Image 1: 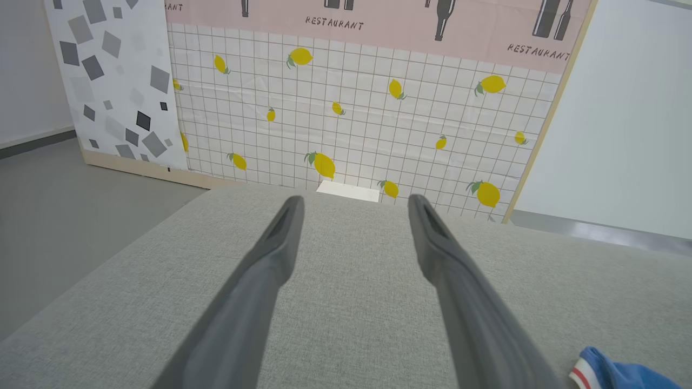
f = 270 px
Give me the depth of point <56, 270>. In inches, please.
It's roughly 27.8 inches from the lens.

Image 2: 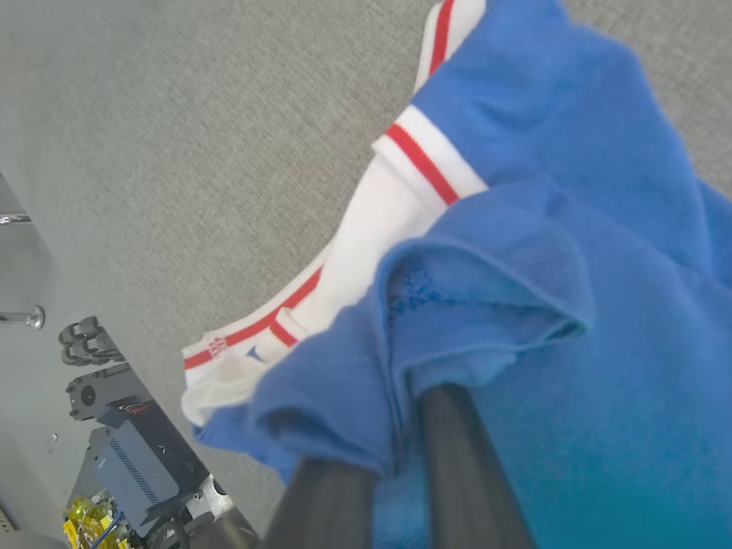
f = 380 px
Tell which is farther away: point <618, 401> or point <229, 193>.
I think point <229, 193>.

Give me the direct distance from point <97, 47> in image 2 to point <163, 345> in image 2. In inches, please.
My estimate is 6.1 inches.

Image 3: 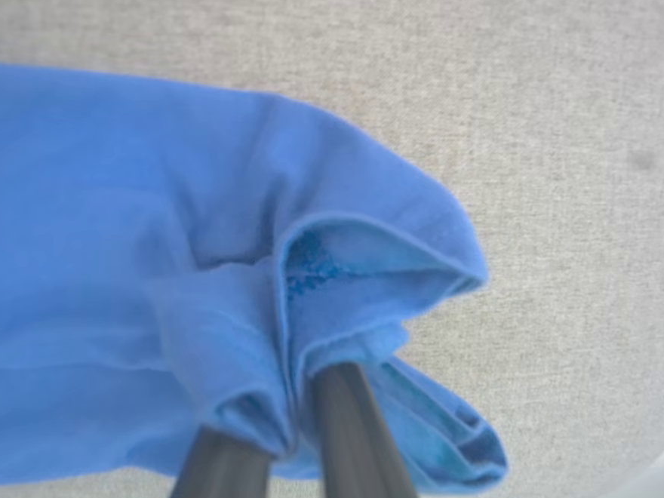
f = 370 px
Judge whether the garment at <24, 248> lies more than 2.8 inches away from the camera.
Yes

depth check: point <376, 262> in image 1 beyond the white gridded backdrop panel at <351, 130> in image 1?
No

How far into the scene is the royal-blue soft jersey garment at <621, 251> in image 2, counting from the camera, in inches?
Roughly 3.7 inches.

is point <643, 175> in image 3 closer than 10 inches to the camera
Yes

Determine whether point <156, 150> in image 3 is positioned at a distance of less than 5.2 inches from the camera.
Yes

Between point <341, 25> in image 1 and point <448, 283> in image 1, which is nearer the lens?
Point <448, 283> in image 1.

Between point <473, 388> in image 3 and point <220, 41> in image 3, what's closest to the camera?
It's point <220, 41> in image 3.

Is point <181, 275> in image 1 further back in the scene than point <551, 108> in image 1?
No

